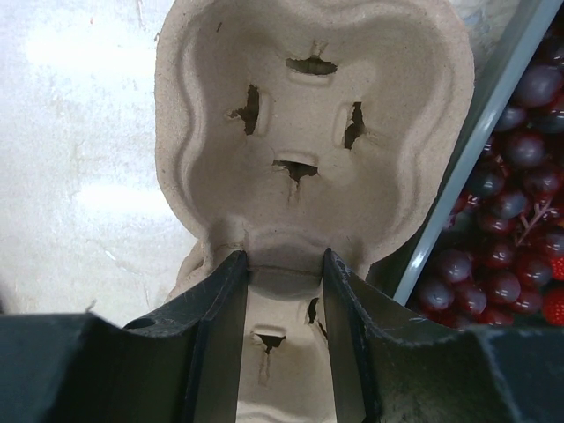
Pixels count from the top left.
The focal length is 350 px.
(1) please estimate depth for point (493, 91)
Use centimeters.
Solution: Approximately 15.4 centimeters
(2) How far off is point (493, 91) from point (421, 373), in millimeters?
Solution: Approximately 152 millimeters
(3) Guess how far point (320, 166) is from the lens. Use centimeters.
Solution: Approximately 15.5 centimeters
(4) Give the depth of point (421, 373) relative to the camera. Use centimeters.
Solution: Approximately 4.7 centimeters
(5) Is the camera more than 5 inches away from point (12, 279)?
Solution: Yes
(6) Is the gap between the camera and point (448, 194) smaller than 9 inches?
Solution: Yes
